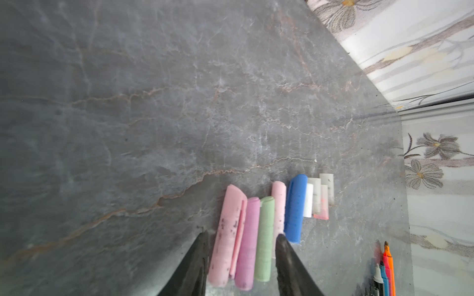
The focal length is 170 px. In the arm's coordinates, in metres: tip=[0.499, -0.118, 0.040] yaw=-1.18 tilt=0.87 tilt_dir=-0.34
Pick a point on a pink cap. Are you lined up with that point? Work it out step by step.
Pink cap: pixel (246, 261)
Going straight down, the gripper lands at: (222, 231)
Gap right in the image ≈ 0.021 m
Gap up in the image ≈ -0.024 m
Image right, in the arm's axes = (cos(yaw), sin(yaw)) = (cos(-1.18), sin(-1.18)) = (0.381, -0.925)
Image up, in the arm's axes = (-sin(yaw), cos(yaw)) = (0.925, 0.381)
Move = gap right · image right + gap up · image up = 0.021 · (0.381, -0.925) + (-0.024) · (0.925, 0.381) = (-0.014, -0.029) m
Target = tip + move = (0.499, -0.118) + (-0.014, -0.029) = (0.485, -0.147) m
Length of the move = √((-0.014)² + (-0.029)²) = 0.032 m
Lined up (within 0.02 m)? 0.032 ≥ 0.02, so no
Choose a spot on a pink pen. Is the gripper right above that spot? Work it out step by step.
Pink pen: pixel (226, 245)
Going straight down, the gripper lands at: (222, 231)
Gap right in the image ≈ 0.003 m
Gap up in the image ≈ -0.008 m
Image right, in the arm's axes = (cos(yaw), sin(yaw)) = (cos(-1.18), sin(-1.18)) = (0.381, -0.925)
Image up, in the arm's axes = (-sin(yaw), cos(yaw)) = (0.925, 0.381)
Move = gap right · image right + gap up · image up = 0.003 · (0.381, -0.925) + (-0.008) · (0.925, 0.381) = (-0.006, -0.006) m
Target = tip + move = (0.499, -0.118) + (-0.006, -0.006) = (0.493, -0.124) m
Length of the move = √((-0.006)² + (-0.006)²) = 0.008 m
Lined up (within 0.02 m)? 0.008 < 0.02, so yes
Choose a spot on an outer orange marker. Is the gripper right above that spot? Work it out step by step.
Outer orange marker: pixel (387, 254)
Going straight down, the gripper lands at: (222, 231)
Gap right in the image ≈ 0.389 m
Gap up in the image ≈ -0.121 m
Image right, in the arm's axes = (cos(yaw), sin(yaw)) = (cos(-1.18), sin(-1.18)) = (0.381, -0.925)
Image up, in the arm's axes = (-sin(yaw), cos(yaw)) = (0.925, 0.381)
Move = gap right · image right + gap up · image up = 0.389 · (0.381, -0.925) + (-0.121) · (0.925, 0.381) = (0.036, -0.406) m
Target = tip + move = (0.499, -0.118) + (0.036, -0.406) = (0.535, -0.524) m
Length of the move = √(0.036² + (-0.406)²) = 0.408 m
Lined up (within 0.02 m)? 0.408 ≥ 0.02, so no
